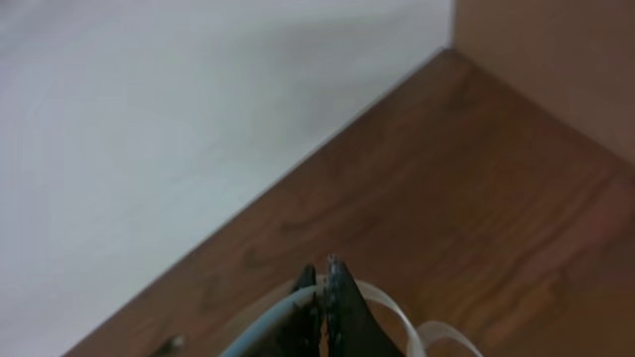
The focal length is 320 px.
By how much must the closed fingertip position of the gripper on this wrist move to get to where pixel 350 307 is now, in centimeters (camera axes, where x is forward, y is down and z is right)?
(-2.8, -0.8, 0.8)

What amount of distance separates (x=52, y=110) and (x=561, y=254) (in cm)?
55.4

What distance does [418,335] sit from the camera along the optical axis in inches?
15.43

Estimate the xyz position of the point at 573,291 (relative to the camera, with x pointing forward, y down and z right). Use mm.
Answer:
(361, 129, 294)

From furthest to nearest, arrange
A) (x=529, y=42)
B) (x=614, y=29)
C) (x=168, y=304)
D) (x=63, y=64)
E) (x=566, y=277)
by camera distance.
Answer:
(x=168, y=304), (x=529, y=42), (x=566, y=277), (x=614, y=29), (x=63, y=64)

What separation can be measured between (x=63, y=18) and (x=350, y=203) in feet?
1.255

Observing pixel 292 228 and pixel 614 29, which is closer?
pixel 614 29

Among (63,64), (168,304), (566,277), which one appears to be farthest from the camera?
(168,304)

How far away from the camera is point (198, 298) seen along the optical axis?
0.504 m

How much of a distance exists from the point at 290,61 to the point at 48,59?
0.231 meters

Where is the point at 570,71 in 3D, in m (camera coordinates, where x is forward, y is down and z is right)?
(0.394, -0.130, 0.316)

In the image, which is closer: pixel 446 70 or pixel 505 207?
pixel 505 207

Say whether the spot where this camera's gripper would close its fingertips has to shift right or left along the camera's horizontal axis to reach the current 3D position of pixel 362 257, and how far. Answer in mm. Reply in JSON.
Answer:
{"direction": "right", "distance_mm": 68}

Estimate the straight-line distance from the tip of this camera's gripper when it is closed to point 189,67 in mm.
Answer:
298

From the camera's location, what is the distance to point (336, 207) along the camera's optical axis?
1.616 feet

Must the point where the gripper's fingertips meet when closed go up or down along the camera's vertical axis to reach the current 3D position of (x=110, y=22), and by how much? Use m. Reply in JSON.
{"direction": "up", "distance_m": 0.162}

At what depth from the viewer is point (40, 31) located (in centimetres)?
24.3

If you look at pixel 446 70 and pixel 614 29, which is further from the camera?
pixel 446 70

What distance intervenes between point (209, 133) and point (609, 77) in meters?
0.464

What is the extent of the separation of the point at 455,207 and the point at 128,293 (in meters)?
0.524

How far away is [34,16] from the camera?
237mm

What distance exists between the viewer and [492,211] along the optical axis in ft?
1.382

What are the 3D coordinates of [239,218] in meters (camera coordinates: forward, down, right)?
(0.538, 0.069, -0.125)

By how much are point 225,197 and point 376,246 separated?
0.773 feet

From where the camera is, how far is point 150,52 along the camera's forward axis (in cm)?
29.3

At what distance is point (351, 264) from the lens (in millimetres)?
452

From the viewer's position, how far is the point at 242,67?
358mm
